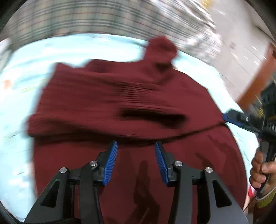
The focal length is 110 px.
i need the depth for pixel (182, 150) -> 16.7cm
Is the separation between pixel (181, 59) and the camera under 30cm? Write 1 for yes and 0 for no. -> 0
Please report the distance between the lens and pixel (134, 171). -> 12.4cm
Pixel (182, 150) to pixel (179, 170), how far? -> 11.4cm
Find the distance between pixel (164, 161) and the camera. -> 8.0cm
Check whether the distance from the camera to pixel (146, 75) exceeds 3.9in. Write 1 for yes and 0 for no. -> 1
